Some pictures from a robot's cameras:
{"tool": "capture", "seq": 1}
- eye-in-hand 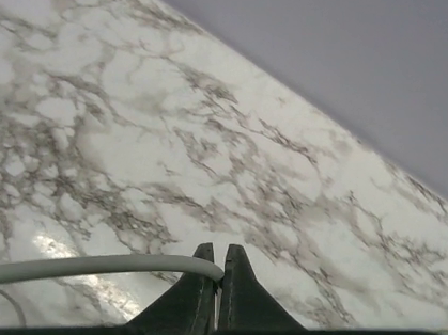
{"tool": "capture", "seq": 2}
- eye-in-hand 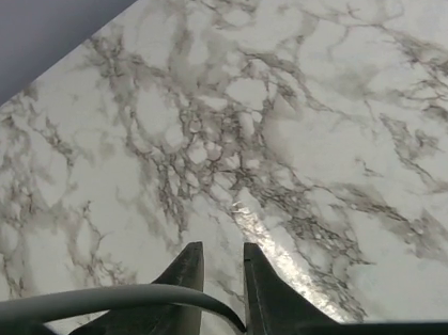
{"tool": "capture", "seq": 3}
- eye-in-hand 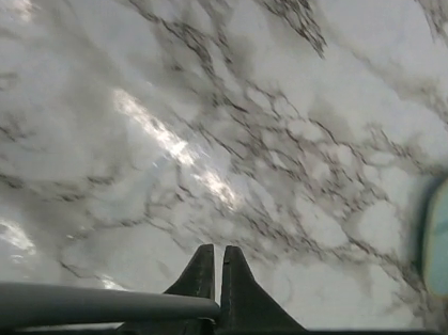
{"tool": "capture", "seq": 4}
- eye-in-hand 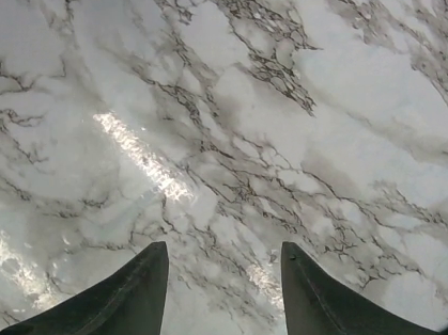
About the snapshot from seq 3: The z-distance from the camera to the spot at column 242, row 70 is 11 inches.
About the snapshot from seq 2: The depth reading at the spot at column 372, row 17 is 20 inches.
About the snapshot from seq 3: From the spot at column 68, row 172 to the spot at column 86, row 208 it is 1 inch.
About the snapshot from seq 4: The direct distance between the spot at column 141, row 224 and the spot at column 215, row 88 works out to 5 inches.
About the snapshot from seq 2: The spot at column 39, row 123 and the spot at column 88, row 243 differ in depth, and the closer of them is the spot at column 88, row 243.
